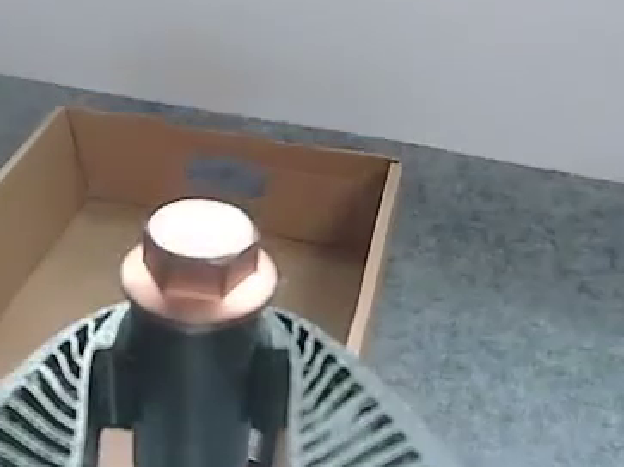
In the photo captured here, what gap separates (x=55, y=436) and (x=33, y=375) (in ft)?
0.043

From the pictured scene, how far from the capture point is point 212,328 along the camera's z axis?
106 mm

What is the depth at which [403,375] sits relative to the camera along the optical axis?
37.4 centimetres

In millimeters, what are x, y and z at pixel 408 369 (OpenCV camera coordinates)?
(45, 64, 377)

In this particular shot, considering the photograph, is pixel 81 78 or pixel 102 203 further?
pixel 81 78

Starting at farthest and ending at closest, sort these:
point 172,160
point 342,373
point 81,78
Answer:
1. point 81,78
2. point 172,160
3. point 342,373

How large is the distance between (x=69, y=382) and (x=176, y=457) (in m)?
0.024

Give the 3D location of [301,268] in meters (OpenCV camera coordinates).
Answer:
(-0.006, 0.019, 0.417)

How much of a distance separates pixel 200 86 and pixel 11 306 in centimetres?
19.2

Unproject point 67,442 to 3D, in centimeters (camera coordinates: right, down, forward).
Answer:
(-2.9, 2.5, 9.4)

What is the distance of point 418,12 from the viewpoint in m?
0.431

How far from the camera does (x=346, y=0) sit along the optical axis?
0.436m

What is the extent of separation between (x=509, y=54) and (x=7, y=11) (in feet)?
1.060

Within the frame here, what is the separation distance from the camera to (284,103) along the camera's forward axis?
0.499 meters

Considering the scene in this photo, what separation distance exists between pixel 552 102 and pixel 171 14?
0.233 m

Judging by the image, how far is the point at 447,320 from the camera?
1.305 feet

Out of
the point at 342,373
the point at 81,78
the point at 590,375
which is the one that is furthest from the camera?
the point at 81,78

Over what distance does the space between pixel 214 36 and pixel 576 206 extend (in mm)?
237

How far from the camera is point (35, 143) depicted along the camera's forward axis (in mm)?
386

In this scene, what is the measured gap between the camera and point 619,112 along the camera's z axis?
1.448ft

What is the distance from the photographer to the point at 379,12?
43.7cm

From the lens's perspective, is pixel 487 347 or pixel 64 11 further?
pixel 64 11

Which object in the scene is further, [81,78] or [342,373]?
[81,78]
